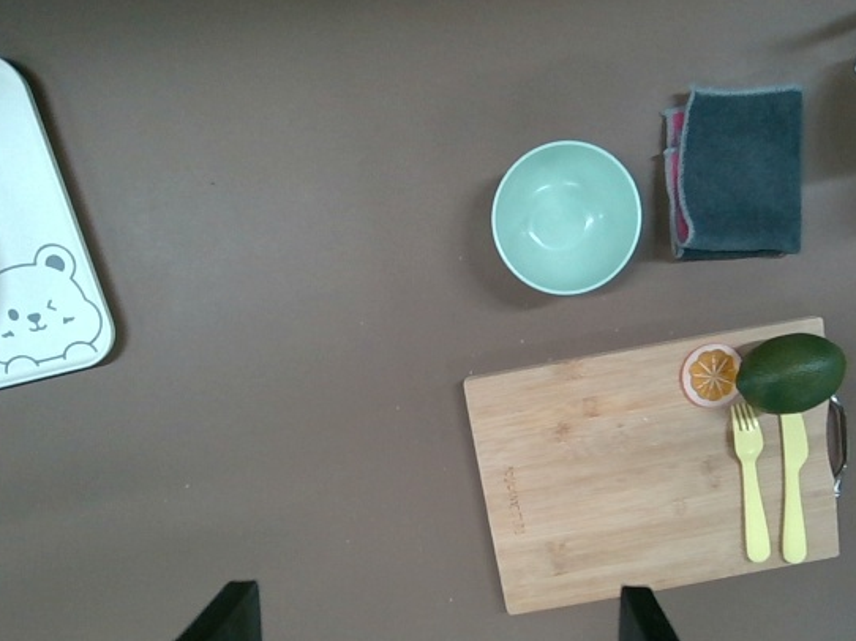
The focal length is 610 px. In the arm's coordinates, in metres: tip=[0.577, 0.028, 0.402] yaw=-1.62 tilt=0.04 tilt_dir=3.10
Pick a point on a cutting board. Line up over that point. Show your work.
Cutting board: at (608, 471)
Spot straight below the gripper: (469, 374)
Offset right in the picture: about 0.128 m
Offset up in the picture: about -0.092 m
Picture right, in the arm's axes = (cos(yaw), sin(yaw)) = (cos(-1.62), sin(-1.62)) = (-0.049, -0.999)
Picture up, in the arm's axes = (-sin(yaw), cos(yaw)) = (0.999, -0.049)
Move = offset right * picture right + offset up * picture up = 0.128 * (-0.049, -0.999) + (-0.092) * (0.999, -0.049) = (-0.098, -0.123) m
New position = tip + move = (0.577, 0.028) + (-0.098, -0.123) = (0.479, -0.095) m
Length of the move = sqrt((-0.098)^2 + (-0.123)^2) = 0.157 m
Lined up already (within 0.02 m)? 0.157 >= 0.02, so no
